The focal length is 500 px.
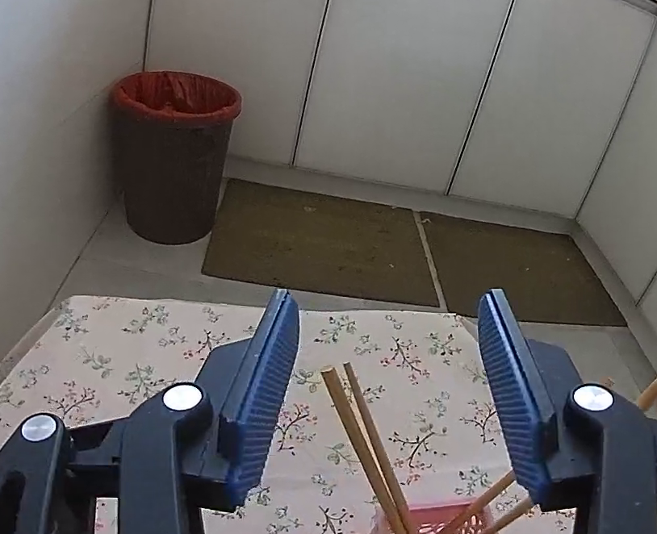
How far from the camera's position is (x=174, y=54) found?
103.2cm

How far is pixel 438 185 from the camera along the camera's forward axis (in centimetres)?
124.9

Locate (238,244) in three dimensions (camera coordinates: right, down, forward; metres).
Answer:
(-0.195, -0.045, 1.070)

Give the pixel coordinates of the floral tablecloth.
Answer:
(135,381)

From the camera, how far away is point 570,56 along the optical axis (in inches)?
39.76

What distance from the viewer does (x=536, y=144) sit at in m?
1.163

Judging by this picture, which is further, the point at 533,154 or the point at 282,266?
the point at 533,154

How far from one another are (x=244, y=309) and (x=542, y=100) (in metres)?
0.931

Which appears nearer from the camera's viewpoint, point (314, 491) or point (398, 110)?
point (314, 491)

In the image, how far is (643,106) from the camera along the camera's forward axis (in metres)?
1.006

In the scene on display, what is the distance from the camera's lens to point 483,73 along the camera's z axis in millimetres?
1050

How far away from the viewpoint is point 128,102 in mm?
827

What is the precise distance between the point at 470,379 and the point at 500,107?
31.96 inches

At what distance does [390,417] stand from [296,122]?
32.99 inches

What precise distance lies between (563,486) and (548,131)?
1.246m

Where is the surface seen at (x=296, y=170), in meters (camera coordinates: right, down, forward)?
(-0.081, -0.239, 1.232)

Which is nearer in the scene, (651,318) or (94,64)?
(94,64)

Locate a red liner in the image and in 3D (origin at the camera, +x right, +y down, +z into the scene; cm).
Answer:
[174, 92], at (-34.6, -36.8, 100.9)

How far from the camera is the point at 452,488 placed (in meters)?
0.420
